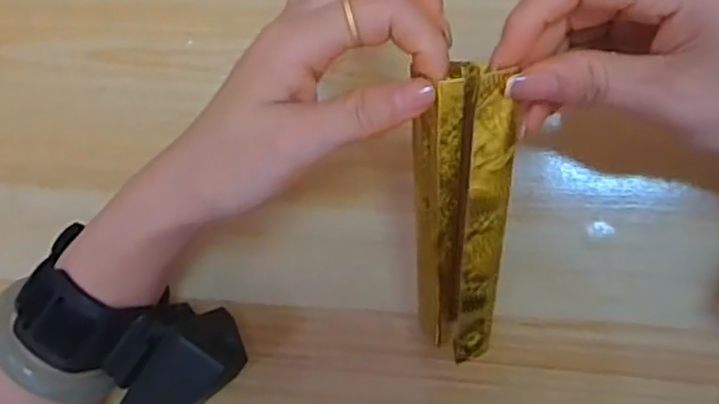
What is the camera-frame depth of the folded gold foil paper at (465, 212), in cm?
27.7
